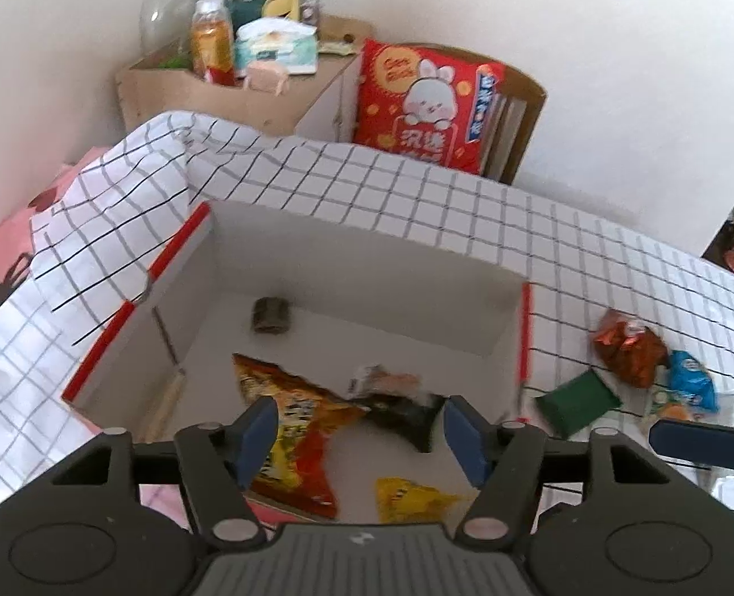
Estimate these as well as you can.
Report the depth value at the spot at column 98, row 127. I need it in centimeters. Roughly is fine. 59 centimeters
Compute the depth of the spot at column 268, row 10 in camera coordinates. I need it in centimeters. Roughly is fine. 73 centimeters
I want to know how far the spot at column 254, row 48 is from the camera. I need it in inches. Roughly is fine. 26 inches
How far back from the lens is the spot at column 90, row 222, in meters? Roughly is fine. 0.43 meters
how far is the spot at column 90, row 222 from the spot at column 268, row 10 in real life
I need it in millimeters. 608 millimeters
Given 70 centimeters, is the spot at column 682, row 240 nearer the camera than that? no
